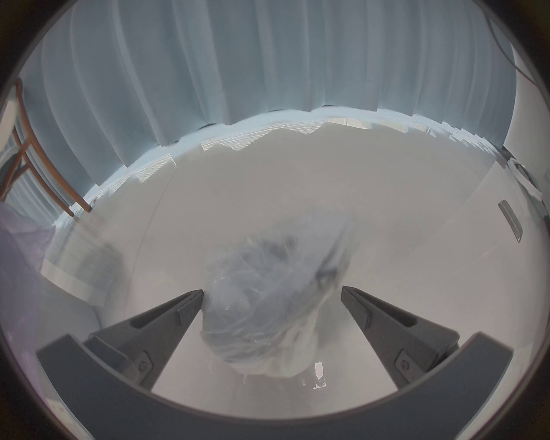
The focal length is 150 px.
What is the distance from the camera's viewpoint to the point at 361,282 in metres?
0.114

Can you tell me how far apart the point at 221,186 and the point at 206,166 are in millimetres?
91

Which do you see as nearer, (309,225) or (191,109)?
(309,225)

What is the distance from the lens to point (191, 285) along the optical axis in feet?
0.438

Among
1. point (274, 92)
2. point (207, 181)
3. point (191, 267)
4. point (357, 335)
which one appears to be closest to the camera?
point (357, 335)

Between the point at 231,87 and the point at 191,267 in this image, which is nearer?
the point at 191,267

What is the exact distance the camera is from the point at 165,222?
0.197m

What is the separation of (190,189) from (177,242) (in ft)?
0.354

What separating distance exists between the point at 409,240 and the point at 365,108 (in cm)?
45.7

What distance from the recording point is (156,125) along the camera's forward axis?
29.7 cm

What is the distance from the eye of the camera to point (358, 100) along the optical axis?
1.090ft

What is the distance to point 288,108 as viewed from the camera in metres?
0.378

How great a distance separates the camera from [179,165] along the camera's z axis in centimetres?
30.6

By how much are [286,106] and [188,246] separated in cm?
44.7

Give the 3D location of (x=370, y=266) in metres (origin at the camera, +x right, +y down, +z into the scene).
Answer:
(0.090, 0.043, 0.120)

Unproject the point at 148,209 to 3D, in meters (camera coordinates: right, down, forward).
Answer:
(-0.238, -0.020, 0.229)

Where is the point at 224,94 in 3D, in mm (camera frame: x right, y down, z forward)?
(-124, -311, 288)

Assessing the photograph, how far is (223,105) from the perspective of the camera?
0.316 m

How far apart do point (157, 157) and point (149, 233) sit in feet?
1.167

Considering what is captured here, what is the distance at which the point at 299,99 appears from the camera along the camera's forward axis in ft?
1.112

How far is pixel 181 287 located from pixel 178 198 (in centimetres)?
15.5

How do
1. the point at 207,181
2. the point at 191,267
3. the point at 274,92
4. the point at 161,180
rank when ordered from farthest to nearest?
the point at 274,92 → the point at 161,180 → the point at 207,181 → the point at 191,267

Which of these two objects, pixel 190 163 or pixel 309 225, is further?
pixel 190 163
